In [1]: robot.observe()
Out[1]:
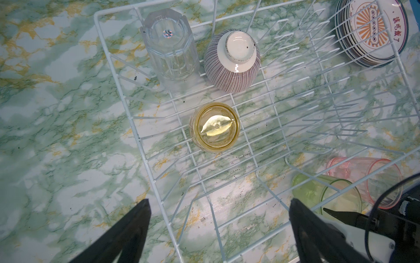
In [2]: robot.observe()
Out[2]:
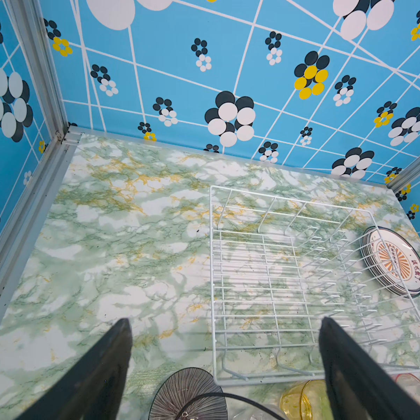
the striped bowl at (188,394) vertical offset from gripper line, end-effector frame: Down: 34 cm
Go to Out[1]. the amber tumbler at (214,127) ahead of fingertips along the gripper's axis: 11 cm
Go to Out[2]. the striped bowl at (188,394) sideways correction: Left: 5 cm
